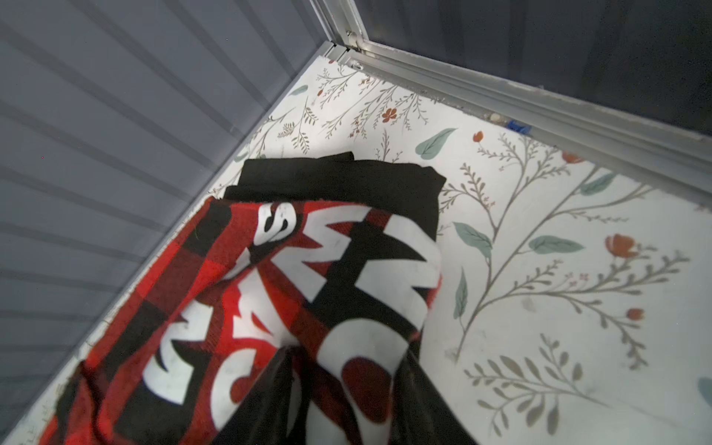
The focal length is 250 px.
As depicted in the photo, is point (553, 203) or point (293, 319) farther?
point (553, 203)

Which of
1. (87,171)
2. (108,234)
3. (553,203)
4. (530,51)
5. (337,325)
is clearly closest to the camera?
(337,325)

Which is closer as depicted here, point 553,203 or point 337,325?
point 337,325

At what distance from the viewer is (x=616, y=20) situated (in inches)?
5.95

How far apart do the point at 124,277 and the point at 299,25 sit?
0.413 metres

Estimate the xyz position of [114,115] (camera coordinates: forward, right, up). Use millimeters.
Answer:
(268, -249, 103)

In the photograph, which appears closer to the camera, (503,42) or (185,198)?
(503,42)

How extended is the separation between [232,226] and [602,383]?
0.702 feet

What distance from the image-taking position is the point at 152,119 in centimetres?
29.0

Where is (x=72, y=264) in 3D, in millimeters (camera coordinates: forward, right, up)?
(315, -345, -55)

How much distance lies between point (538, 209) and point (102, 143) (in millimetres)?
409

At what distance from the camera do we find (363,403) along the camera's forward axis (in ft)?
0.258

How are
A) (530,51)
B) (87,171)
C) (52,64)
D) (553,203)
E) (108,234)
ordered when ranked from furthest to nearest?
1. (108,234)
2. (87,171)
3. (52,64)
4. (530,51)
5. (553,203)

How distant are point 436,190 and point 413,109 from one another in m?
0.081

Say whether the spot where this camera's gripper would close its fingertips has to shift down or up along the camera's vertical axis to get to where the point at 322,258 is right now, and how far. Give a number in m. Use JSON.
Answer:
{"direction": "up", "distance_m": 0.034}

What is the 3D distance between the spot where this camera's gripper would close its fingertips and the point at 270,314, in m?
0.035

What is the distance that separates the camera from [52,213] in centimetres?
27.8

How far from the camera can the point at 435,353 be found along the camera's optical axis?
148 millimetres

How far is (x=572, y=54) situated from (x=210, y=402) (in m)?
0.298

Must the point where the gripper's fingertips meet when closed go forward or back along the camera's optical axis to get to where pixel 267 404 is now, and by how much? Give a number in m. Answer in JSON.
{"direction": "back", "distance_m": 0.027}

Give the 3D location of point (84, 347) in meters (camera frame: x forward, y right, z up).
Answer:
(0.341, -0.358, -0.166)

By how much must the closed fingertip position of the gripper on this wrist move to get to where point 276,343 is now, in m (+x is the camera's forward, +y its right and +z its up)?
(0.004, -0.028, 0.005)

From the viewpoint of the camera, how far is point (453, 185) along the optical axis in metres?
0.179

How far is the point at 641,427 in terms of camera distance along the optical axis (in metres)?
0.104

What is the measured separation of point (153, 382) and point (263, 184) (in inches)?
6.46

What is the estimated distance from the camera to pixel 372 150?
0.226 metres

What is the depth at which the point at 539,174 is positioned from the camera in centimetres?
15.6
